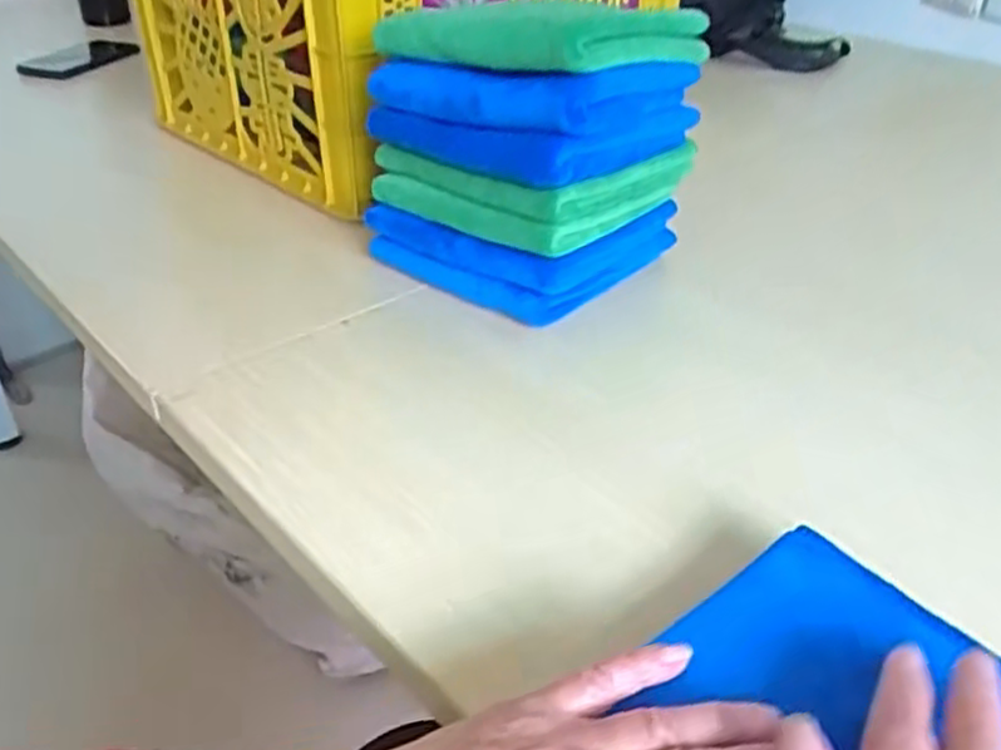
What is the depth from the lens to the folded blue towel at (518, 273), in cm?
65.9
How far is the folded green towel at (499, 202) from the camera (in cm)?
63.1
